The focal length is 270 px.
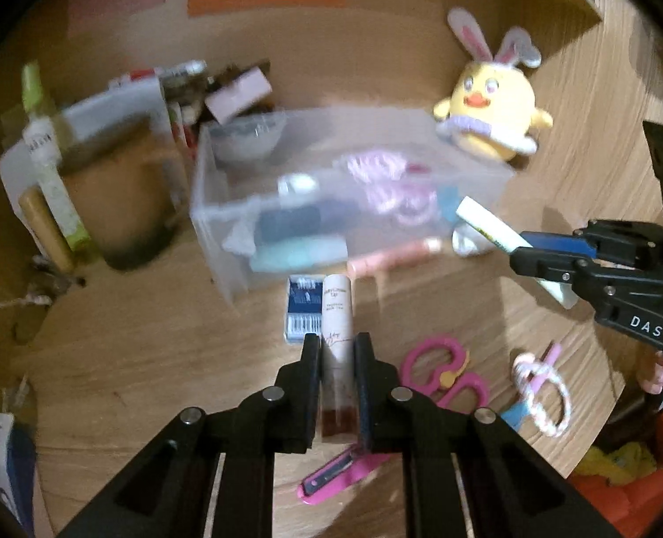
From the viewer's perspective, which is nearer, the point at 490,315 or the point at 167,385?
the point at 167,385

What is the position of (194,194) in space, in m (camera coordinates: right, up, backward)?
(-0.077, 0.042, -0.134)

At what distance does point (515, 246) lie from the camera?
14.5cm

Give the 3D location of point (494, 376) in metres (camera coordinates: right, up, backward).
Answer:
(0.109, -0.072, -0.147)

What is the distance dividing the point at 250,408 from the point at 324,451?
7.6cm

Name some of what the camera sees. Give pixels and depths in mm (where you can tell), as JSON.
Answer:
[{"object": "pink-white ring", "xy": [544, 395]}, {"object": "beige lip-gloss tube", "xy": [337, 324], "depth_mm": 123}, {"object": "peach tube", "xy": [392, 258], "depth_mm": 200}, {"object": "blue-white small box", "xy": [301, 311], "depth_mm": 170}, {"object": "pink cutter", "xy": [339, 472], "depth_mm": 104}, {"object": "clear plastic box", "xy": [215, 218]}]

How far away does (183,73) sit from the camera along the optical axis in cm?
17.7

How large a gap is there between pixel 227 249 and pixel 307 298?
0.200 feet

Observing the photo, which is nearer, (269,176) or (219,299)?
(219,299)

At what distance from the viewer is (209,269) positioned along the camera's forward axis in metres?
0.200

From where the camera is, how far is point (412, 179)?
0.524 ft

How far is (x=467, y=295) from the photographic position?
19.2 cm

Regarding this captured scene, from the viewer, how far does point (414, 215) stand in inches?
7.42

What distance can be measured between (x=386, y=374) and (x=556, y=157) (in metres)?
0.476

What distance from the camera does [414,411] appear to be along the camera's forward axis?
6.8cm

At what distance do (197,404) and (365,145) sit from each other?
0.998 feet

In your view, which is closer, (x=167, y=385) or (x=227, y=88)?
(x=167, y=385)

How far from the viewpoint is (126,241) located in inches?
6.72
